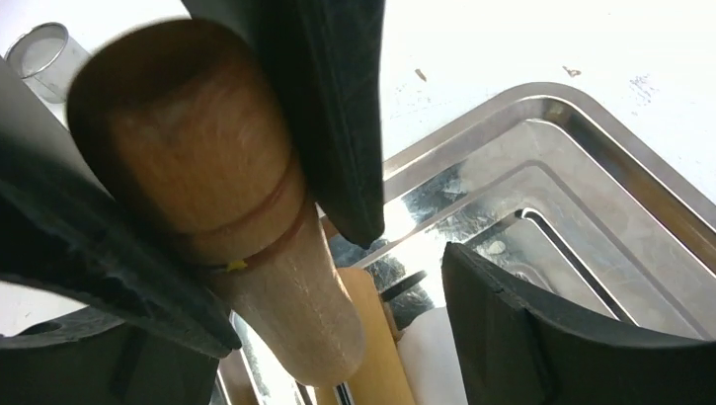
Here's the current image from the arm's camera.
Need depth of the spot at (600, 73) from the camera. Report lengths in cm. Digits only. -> 25.9
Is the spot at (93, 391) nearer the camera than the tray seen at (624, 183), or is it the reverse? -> spot at (93, 391)
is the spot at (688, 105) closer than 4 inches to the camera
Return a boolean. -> false
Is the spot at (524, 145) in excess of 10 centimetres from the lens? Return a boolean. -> true
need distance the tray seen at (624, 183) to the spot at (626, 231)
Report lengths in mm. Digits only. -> 27
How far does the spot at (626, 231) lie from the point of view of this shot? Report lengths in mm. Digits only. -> 219
